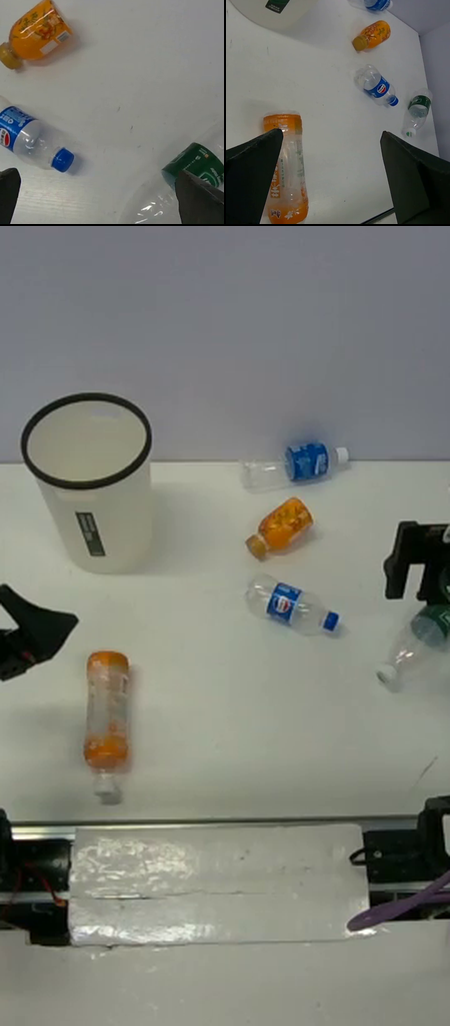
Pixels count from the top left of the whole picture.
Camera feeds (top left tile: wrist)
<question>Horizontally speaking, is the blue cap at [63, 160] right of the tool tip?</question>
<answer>No.</answer>
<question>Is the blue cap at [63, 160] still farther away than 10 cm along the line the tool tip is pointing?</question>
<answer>Yes.</answer>
